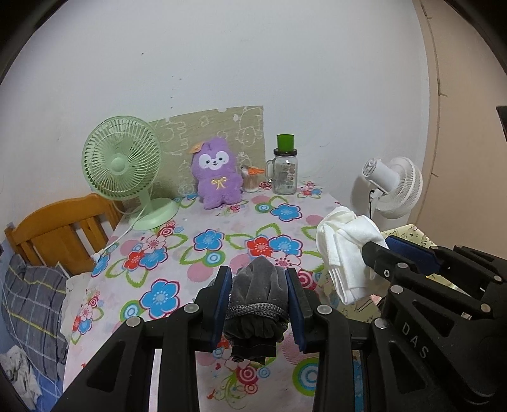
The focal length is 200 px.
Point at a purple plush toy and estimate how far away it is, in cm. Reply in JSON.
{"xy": [216, 176], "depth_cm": 54.4}
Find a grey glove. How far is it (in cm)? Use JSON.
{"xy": [257, 298], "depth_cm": 9.8}
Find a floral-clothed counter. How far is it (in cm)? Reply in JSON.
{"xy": [202, 253], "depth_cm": 40.7}
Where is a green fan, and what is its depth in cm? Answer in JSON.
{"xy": [122, 164], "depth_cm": 35.3}
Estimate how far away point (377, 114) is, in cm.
67.1
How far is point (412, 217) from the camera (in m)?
1.027
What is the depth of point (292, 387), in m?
0.177
